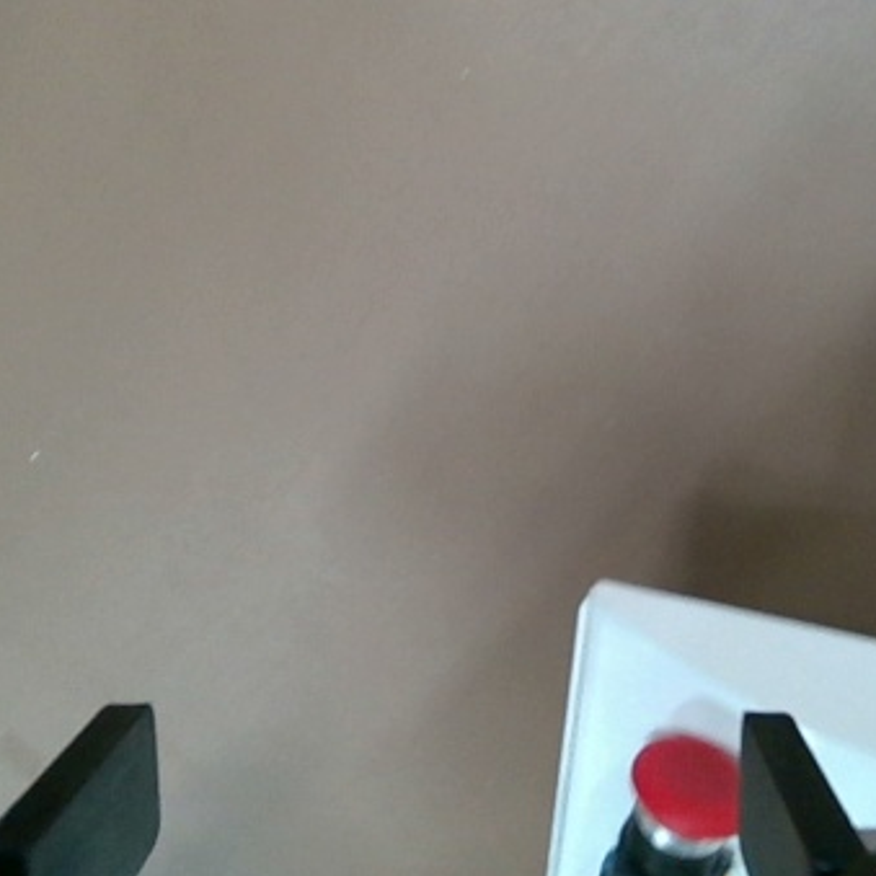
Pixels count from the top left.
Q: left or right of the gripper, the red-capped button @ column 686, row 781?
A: right
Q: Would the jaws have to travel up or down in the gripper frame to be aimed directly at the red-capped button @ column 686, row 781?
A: down
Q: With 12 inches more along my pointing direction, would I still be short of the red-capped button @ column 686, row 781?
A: no
